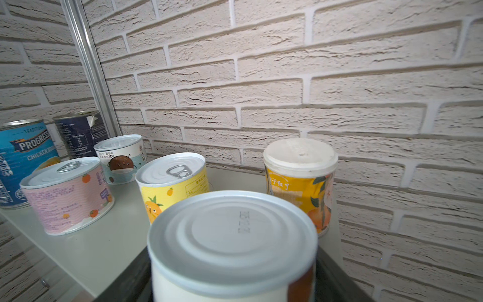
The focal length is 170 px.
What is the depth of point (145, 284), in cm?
7.1
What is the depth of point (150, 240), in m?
0.072
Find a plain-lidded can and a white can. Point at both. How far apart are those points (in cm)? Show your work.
Plain-lidded can: at (81, 127), depth ≈ 32.7 cm
White can: at (232, 243), depth ≈ 7.2 cm
Difference across the image ≈ 29.8 cm
Depth difference = 32.7 − 7.2 = 25.5 cm
Total distance = √(difference across the image² + depth difference²) = √(29.8² + 25.5²) = 39.2 cm
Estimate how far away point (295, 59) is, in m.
0.299
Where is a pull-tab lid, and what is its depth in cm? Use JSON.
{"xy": [173, 168], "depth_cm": 19.1}
